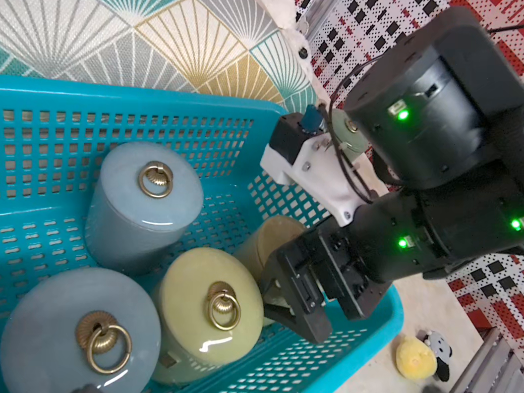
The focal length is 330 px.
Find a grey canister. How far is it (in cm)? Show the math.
Pixel: (147, 193)
Edge pixels: (93, 194), (190, 223)
Apparent span = √((190 − 93)² + (223 − 194)²) = 101 px
Actual span ≈ 7.4 cm
Distance from the camera = focal length × actual span ÷ apparent span = 330 × 7.4 ÷ 101 = 24.2 cm
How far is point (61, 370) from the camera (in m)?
0.165
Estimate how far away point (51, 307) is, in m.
0.177
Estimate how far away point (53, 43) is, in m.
0.230
